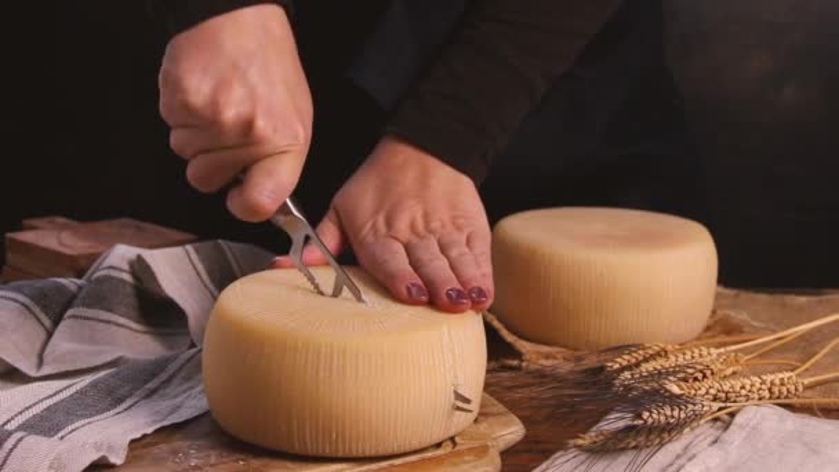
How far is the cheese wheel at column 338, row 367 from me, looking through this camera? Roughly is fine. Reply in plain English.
It's roughly 44 inches from the lens.
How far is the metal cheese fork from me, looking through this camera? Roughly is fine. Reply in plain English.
It's roughly 47 inches from the lens.
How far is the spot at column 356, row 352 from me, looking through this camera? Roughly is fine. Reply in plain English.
It's roughly 44 inches from the lens.
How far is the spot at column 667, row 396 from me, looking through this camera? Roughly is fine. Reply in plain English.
It's roughly 47 inches from the lens.
